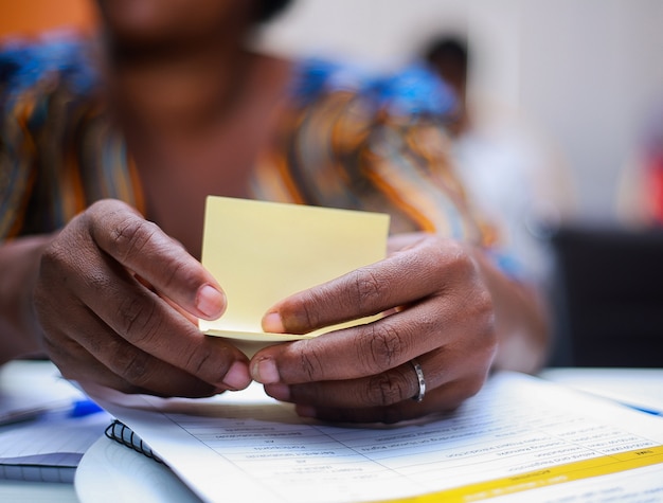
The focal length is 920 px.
<question>The yellow sticky note at (x=280, y=255) to the silver ring at (x=418, y=380), how far in millimetres? A rough figure will do.</question>
<answer>76 millimeters</answer>
<question>Not the length, the width: how wide is the yellow sticky note at (x=280, y=255) in millimetres? A rough figure will do.</question>
<answer>74 millimeters</answer>
